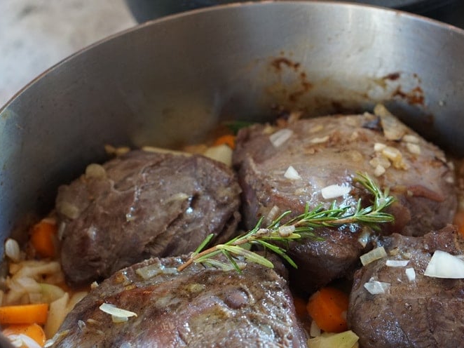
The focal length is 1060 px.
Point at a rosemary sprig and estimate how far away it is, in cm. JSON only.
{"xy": [294, 229], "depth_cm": 44.5}
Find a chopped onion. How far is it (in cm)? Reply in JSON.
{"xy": [447, 266], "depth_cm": 44.0}
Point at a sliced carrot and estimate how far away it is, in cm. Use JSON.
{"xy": [22, 313], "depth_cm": 46.8}
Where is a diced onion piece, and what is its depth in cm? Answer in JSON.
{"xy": [331, 346], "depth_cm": 44.3}
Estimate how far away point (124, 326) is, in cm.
41.7
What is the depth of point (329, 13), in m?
0.52
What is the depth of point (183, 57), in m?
0.53
